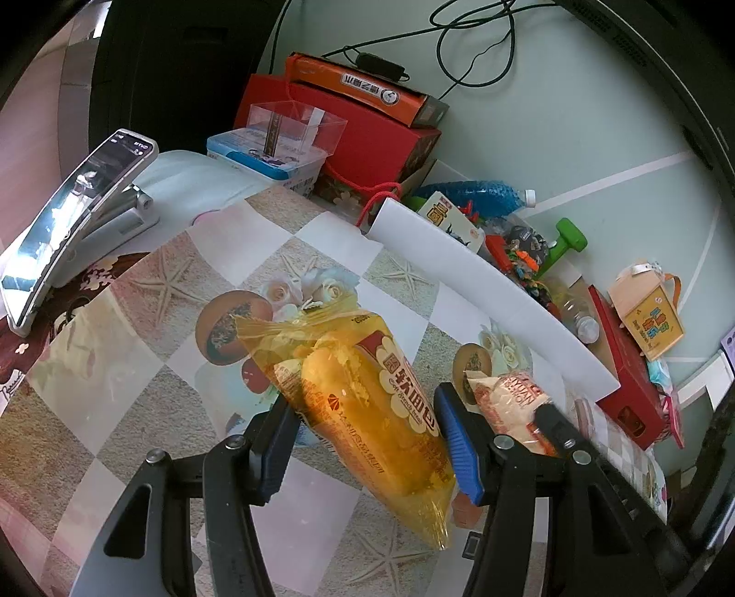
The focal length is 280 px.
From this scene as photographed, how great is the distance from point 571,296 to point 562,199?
0.645 ft

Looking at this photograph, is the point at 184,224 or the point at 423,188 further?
the point at 423,188

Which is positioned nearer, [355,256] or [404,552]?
[404,552]

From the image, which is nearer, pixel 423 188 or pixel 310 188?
pixel 310 188

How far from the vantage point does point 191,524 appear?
85 mm

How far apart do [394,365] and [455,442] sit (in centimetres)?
3.5

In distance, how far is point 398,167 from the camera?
34.3cm

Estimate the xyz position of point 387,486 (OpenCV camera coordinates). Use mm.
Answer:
(7, 61, 88)

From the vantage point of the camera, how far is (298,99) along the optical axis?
32.1cm

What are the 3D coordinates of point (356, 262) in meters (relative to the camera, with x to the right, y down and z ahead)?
(-0.008, -0.042, 0.222)

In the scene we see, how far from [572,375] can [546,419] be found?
224 mm

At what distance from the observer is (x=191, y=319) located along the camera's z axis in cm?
14.3

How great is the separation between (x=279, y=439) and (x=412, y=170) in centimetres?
43.0

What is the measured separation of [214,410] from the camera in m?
0.124

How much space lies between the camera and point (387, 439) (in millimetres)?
88

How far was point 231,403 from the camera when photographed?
130 mm

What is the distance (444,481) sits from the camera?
0.309 ft
